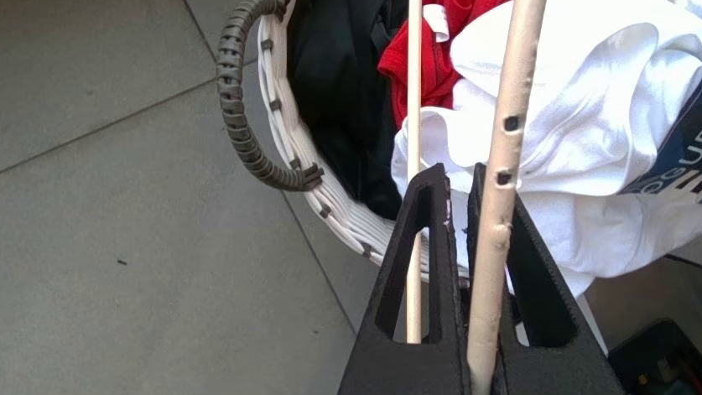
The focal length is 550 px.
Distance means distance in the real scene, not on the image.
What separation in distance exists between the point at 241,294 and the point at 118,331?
0.478ft

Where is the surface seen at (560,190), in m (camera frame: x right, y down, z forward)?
(0.126, -0.004, 0.316)

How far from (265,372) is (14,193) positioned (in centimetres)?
35.7

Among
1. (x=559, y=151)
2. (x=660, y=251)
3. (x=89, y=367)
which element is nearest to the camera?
(x=559, y=151)

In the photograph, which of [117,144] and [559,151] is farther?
[117,144]

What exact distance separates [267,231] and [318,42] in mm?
368

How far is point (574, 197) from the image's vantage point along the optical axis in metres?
0.33

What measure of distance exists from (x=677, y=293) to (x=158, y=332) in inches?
23.70

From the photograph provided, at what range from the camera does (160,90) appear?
26.09 inches

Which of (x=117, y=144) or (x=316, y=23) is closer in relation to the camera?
(x=316, y=23)

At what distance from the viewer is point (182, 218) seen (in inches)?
26.89

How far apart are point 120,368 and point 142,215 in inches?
7.44

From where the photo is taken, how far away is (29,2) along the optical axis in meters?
0.63

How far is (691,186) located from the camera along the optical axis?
1.158 ft

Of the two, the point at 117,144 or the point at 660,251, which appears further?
the point at 117,144

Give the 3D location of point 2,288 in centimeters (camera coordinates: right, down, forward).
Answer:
(-38.7, 10.3, 65.4)

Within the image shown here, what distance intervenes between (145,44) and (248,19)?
1.321 ft

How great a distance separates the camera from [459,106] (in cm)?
34.0

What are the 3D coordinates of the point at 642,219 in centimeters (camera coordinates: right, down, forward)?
(19.8, 1.5, 35.2)

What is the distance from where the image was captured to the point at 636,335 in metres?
0.54

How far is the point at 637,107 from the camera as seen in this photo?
29.8 cm

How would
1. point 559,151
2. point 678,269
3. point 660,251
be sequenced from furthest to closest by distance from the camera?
1. point 678,269
2. point 660,251
3. point 559,151

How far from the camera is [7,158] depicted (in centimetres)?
64.0
